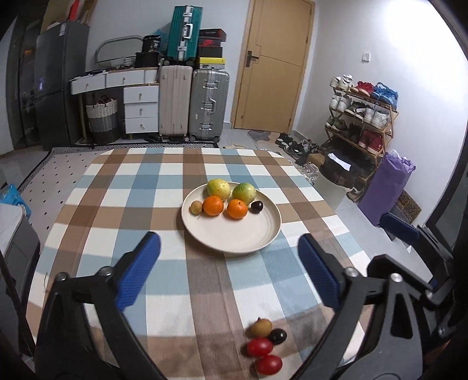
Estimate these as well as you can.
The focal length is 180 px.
Input: Would the shoe rack at <335, 134> have to move rightward in the picture to reach its centre?
Output: No.
Input: A rangefinder aimed at the big orange at <213, 205> accidentally measured the small tan fruit at <262, 327> instead. Is the resulting reading for the big orange at <213, 205> too high or too low?
Output: Too low.
